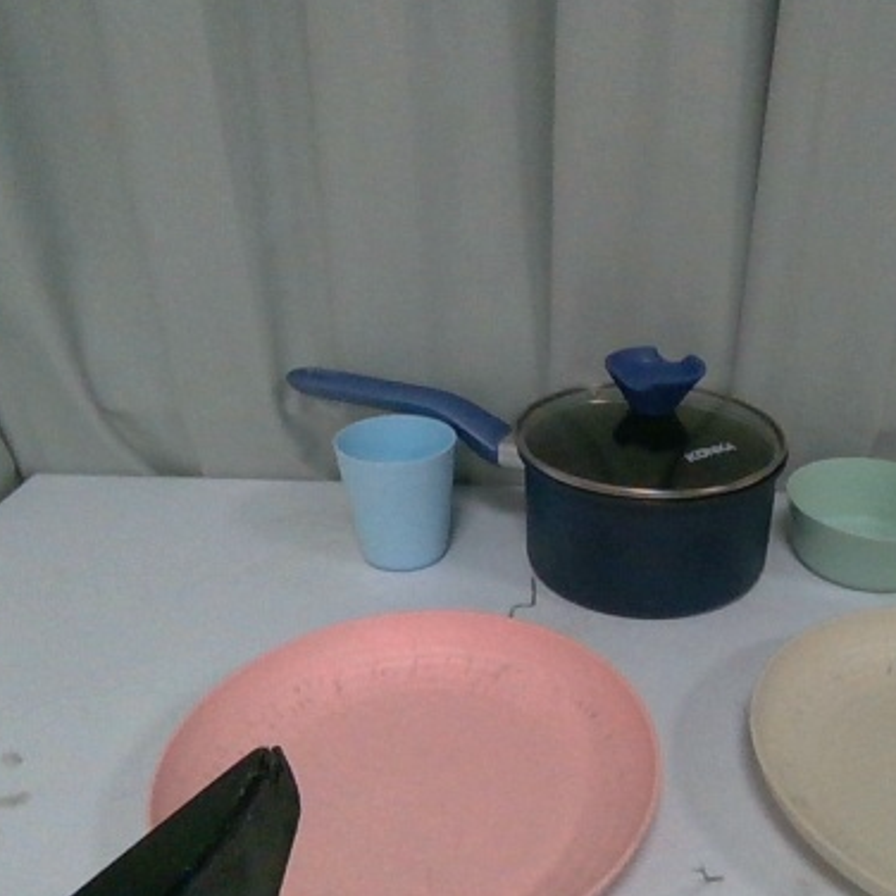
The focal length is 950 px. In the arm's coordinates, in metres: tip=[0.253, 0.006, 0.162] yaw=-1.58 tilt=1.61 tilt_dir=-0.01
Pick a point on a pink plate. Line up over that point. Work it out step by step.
Pink plate: pixel (420, 785)
Going straight down, the gripper lands: below the image
Error right in the image ~ -0.072 m
Error up in the image ~ 0.270 m
Image right, in the arm's axes = (cos(yaw), sin(yaw)) = (cos(-1.58), sin(-1.58)) = (-0.009, -1.000)
Image up, in the arm's axes = (-sin(yaw), cos(yaw)) = (1.000, -0.009)
Move = error right * image right + error up * image up = -0.072 * (-0.009, -1.000) + 0.270 * (1.000, -0.009) = (0.271, 0.070) m
Goal = tip + move = (0.253, 0.006) + (0.271, 0.070) = (0.524, 0.076) m
Distance to move = sqrt(0.271**2 + 0.070**2) = 0.280 m
Lined up before the move (within 0.02 m)? 0.280 >= 0.02, so no
